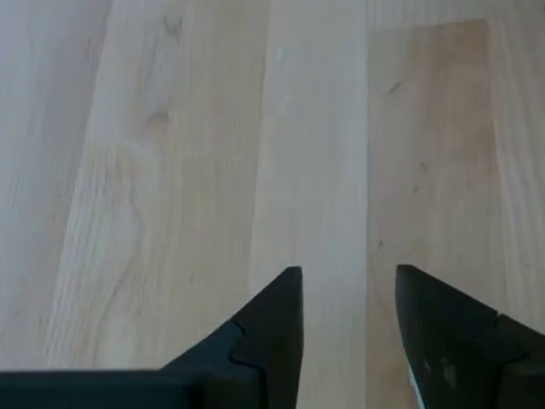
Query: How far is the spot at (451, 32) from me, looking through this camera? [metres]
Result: Approximately 0.165 metres.
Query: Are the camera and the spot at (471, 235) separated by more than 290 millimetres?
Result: no
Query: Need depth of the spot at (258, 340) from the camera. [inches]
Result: The spot at (258, 340) sits about 2.6 inches away.
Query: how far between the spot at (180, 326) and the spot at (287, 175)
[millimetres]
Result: Around 77 millimetres, point to point.
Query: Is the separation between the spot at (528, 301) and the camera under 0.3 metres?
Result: yes
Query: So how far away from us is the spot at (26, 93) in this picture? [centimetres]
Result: It's about 24.0 centimetres away.
